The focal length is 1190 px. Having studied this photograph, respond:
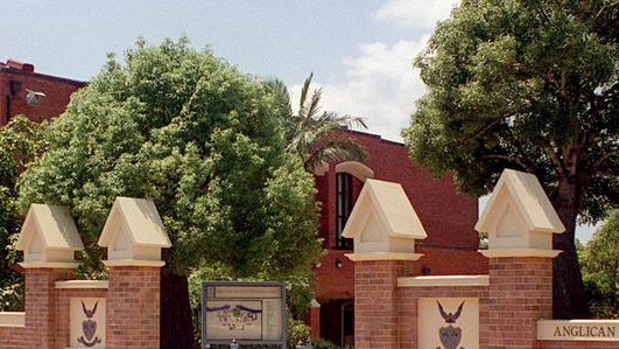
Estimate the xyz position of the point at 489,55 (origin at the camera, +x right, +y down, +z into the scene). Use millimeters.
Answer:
(3813, -2542, 26050)

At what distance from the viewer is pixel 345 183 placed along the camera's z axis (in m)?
48.7

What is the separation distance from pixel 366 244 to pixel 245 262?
17.0 ft

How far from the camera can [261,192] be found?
886 inches

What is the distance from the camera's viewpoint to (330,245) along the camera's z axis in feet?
154

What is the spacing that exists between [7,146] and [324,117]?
1515 cm

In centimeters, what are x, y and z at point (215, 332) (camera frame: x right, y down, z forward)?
(-168, 279, 2110)

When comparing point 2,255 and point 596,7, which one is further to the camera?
point 2,255

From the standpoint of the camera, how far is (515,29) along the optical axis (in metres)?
26.4

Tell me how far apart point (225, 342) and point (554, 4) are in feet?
35.5

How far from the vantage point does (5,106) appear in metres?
38.7

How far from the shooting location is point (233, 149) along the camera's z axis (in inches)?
866

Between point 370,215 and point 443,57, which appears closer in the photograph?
point 370,215

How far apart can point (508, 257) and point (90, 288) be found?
7960 millimetres

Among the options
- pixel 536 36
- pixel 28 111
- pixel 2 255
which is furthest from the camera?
pixel 28 111

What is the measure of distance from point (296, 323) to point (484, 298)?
21015 mm

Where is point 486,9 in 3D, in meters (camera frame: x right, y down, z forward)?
(3.86, -3.60, 26.72)

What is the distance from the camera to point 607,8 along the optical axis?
26520 mm

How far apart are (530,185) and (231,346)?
6244 mm

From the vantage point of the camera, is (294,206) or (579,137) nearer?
(294,206)

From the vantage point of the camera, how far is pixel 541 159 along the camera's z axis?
2915 cm

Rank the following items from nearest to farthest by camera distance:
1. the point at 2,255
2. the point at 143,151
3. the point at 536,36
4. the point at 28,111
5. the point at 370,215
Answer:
the point at 370,215 → the point at 143,151 → the point at 536,36 → the point at 2,255 → the point at 28,111

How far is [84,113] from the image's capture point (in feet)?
74.3
